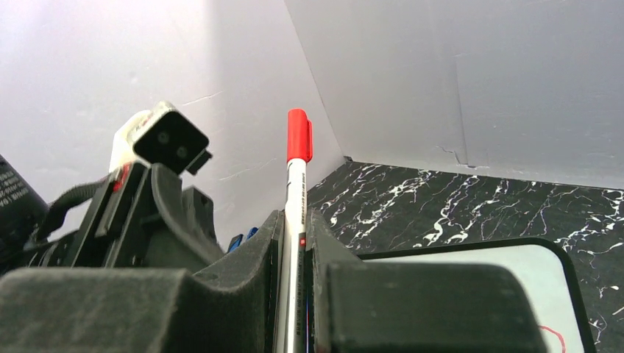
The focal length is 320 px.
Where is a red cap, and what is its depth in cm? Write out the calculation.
Pixel: (299, 125)
Endpoints: (288, 135), (312, 135)
Size in the image = 312 − 288 = 24 px
Actual size ≈ 1.4 cm
Depth = focal length × actual size ÷ size in the image = 320 × 1.4 ÷ 24 = 18.7 cm
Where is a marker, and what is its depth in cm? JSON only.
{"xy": [291, 299], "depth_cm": 10.8}
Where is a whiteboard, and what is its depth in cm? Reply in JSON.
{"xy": [533, 264], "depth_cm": 20.7}
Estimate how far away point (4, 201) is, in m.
0.186
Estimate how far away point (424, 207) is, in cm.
61.2
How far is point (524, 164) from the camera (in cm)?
58.6
